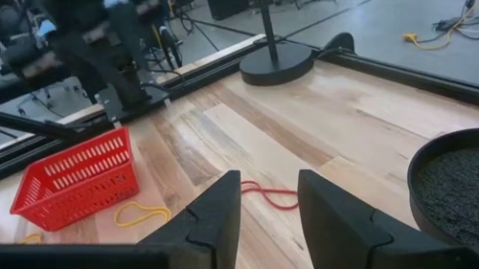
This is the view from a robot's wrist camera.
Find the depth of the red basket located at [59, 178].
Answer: 47.1cm
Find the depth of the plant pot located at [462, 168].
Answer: 22.0cm
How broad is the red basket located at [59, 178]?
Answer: 15.6cm
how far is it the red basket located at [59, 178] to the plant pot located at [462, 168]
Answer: 50.4cm
